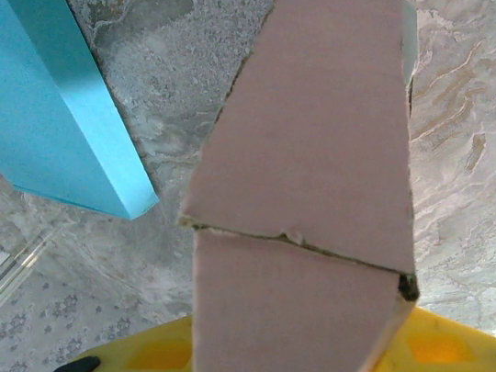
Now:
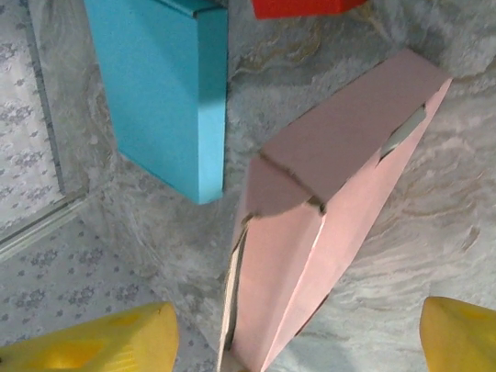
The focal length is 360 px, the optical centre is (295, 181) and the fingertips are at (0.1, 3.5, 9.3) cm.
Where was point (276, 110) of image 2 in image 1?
[169, 66]
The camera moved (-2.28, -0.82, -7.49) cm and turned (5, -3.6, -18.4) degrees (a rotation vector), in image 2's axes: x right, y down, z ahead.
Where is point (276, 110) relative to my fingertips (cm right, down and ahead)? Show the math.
Same point in image 1: (169, 66)
Lens distortion: small
With the camera's turn undone = (169, 66) rotated by (-5, 3.6, 18.4) degrees = (232, 72)
Parallax in x = 232 − 276 = -44 px
Pixels from centre = 232 − 295 = -63 px
Depth = (focal length × move right − pixels from centre × move ahead) ÷ parallax = (360 × (-2.28) − (-63) × (-7.49)) ÷ (-44) = (-820.8 − 471.87) ÷ (-44) = -1292.67 ÷ (-44) = 29.4 cm
Right of the camera = (x − centre x) × depth ÷ focal length = (276 − 295) × 29.4 ÷ 360 = -1.6 cm
Down from the camera = (y − centre y) × depth ÷ focal length = (110 − 181) × 29.4 ÷ 360 = -5.8 cm
Offset = (right, down, depth) − fingertips = (-1.6, -5.8, 29.4) − (0.1, 3.5, 9.3) = (-1.7, -9.3, 20.1) cm
If I closed now, would that point be between the fingertips? no
